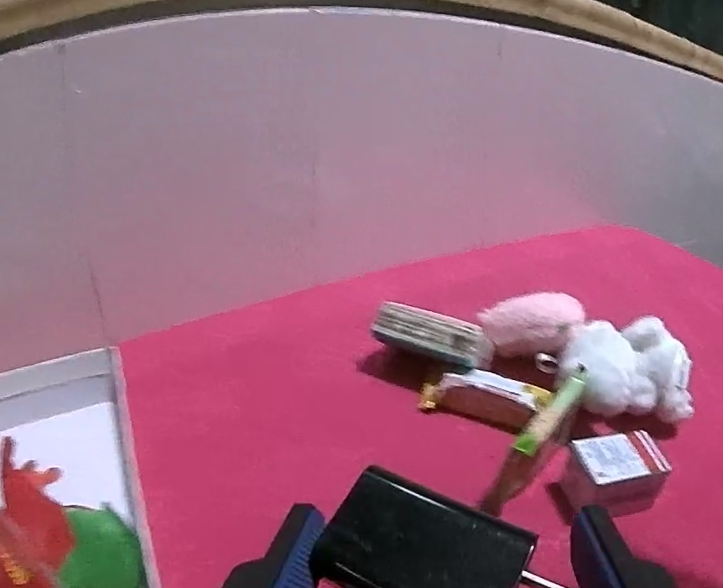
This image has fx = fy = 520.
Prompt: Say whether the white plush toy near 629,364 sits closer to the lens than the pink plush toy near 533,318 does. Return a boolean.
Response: true

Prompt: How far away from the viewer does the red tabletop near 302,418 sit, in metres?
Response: 0.319 m

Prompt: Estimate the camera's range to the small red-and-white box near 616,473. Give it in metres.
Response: 0.224 m

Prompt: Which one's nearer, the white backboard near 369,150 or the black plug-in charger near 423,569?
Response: the black plug-in charger

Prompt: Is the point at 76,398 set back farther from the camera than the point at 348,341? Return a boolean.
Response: false

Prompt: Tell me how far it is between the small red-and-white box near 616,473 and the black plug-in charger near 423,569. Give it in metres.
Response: 0.180 m

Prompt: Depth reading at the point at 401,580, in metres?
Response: 0.090 m

